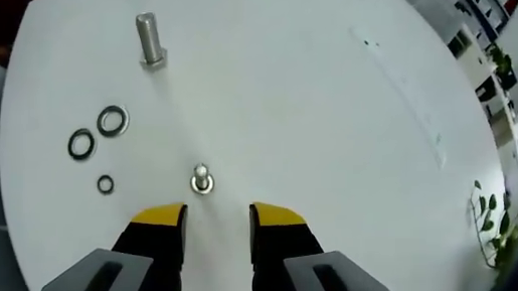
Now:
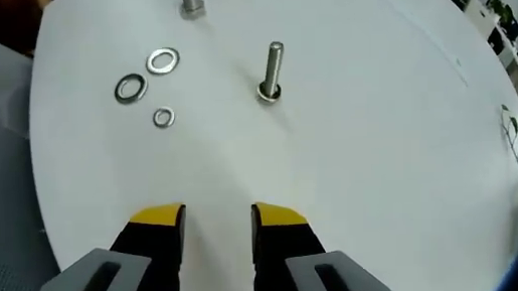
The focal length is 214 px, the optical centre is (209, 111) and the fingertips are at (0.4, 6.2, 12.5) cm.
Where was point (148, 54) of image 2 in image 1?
[101, 111]
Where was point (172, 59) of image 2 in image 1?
[123, 121]
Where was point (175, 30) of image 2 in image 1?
[131, 84]
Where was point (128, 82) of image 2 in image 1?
[80, 138]
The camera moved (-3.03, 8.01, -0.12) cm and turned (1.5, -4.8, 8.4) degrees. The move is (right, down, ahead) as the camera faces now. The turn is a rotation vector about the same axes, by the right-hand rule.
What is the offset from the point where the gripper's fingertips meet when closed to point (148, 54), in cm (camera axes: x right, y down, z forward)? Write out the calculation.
Same point in image 1: (101, 111)
Lens distortion: small
With the camera's turn undone = (101, 111) rotated by (-1.5, 4.8, -8.4) degrees = (124, 130)
Parallax in y = 130 - 54 = 76 px
Pixels from centre = 130 - 111 = 19 px
Depth = (focal length * move down - pixels from centre * move ahead) / parallax = (214 * 8.01 - 19 * (-0.12)) / 76 = (1714.14 - (-2.28)) / 76 = 1716.42 / 76 = 22.6 cm
Right of the camera ~ -6.8 cm
Down from the camera ~ -6.3 cm
Offset = (right, down, depth) - fingertips = (-6.8, -6.3, 22.6) - (0.4, 6.2, 12.5) = (-7.2, -12.5, 10.1) cm
If I closed now, would that point be between the fingertips? no
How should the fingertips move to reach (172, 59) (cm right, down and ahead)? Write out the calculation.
Same point in image 1: (123, 121)
Lens distortion: small
With the camera's turn undone = (123, 121) rotated by (-1.5, 4.8, -8.4) degrees = (146, 137)
Parallax in y = 137 - 59 = 78 px
Pixels from centre = 137 - 111 = 26 px
Depth = (focal length * move down - pixels from centre * move ahead) / parallax = (214 * 8.01 - 26 * (-0.12)) / 78 = (1714.14 - (-3.12)) / 78 = 1717.26 / 78 = 22.0 cm
Right of the camera ~ -4.0 cm
Down from the camera ~ -5.4 cm
Offset = (right, down, depth) - fingertips = (-4.0, -5.4, 22.0) - (0.4, 6.2, 12.5) = (-4.4, -11.6, 9.5) cm
If I closed now, would that point be between the fingertips? no
